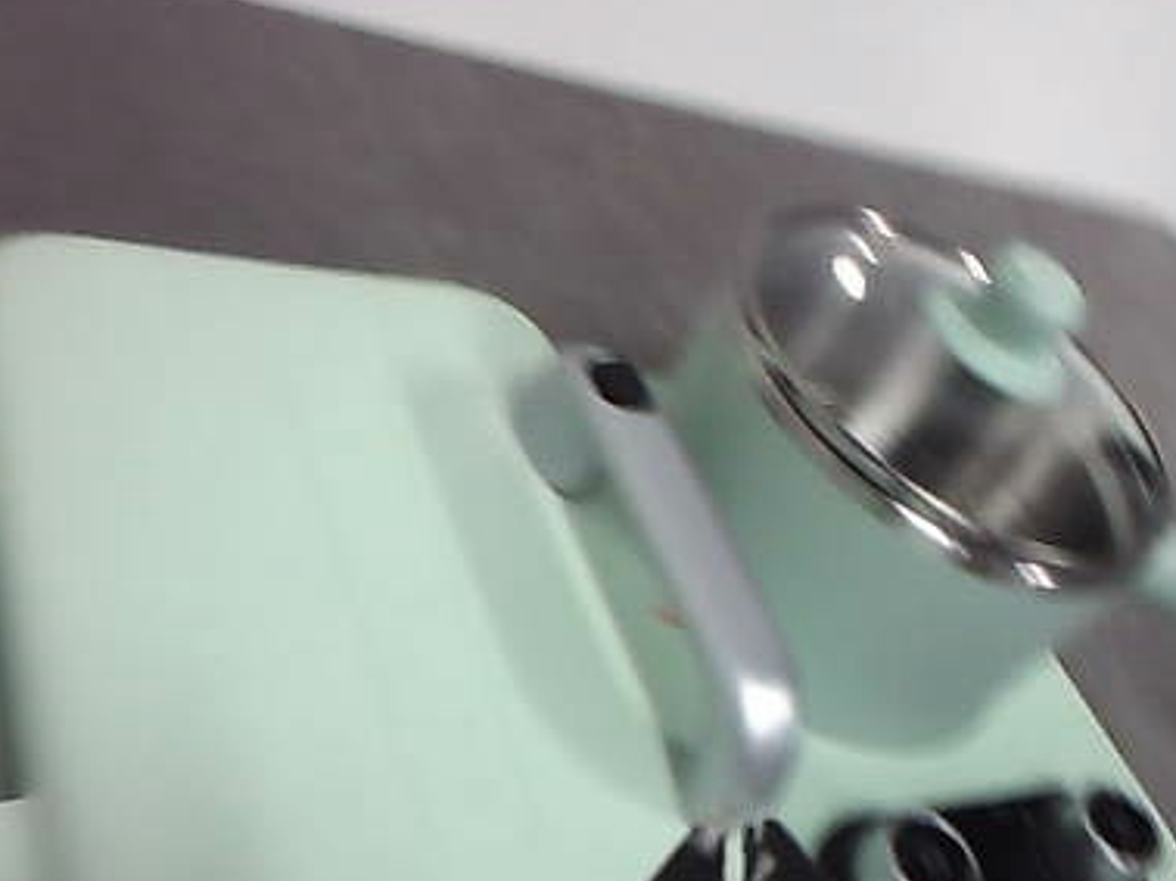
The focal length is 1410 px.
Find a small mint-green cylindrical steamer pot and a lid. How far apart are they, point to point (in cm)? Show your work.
Small mint-green cylindrical steamer pot: at (875, 515), depth ≈ 37.1 cm
Lid: at (931, 372), depth ≈ 41.1 cm
Offset in the image plane ≈ 4.7 cm
Depth offset = 41.1 - 37.1 = 4.0 cm
Total distance = √(offset in the image plane² + depth offset²) = √(4.7² + 4.0²) = 6.2 cm
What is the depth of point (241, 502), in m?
0.338
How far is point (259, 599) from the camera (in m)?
0.321
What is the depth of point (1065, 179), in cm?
103.1
